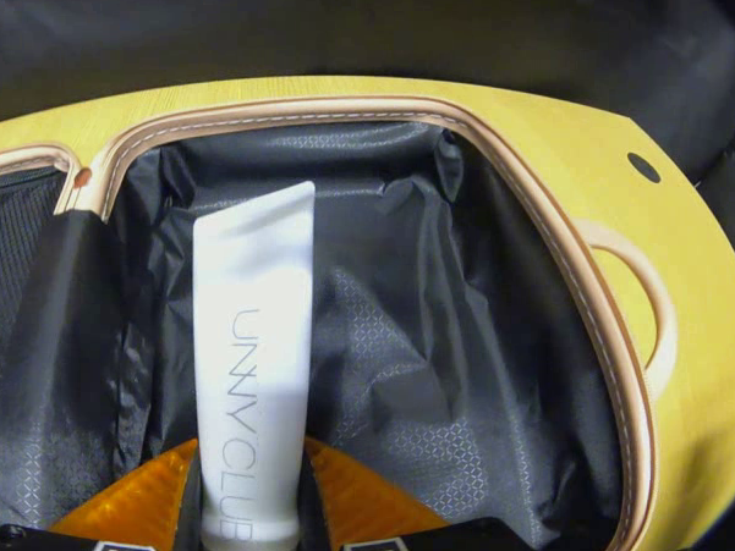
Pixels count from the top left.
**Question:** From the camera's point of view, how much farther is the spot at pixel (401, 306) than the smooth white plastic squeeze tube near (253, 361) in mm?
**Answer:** 115 millimetres

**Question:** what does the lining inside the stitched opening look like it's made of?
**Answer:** thin, shiny fabric

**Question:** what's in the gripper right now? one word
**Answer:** tube

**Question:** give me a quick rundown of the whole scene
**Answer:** A white UNNY CLUB tube is between two orange gripper fingers, over a compartment with a wrinkled black lining. The opening has a tan stitched rim and is surrounded by a yellow wood-look surface with a pale loop handle on the right. Part of a second compartment shows at the left, and the background is dark.

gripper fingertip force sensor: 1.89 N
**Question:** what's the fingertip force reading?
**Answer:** 1.89 N

